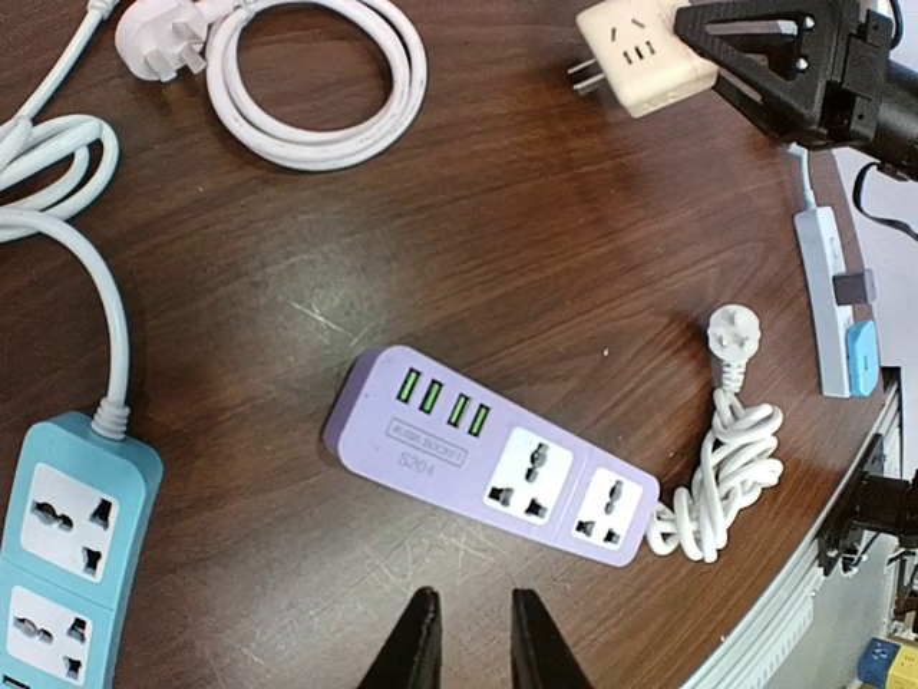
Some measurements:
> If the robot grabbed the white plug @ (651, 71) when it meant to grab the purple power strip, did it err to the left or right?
right
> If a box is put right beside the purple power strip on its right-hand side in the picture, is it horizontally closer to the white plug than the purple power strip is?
yes
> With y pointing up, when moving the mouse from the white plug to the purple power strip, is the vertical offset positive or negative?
negative
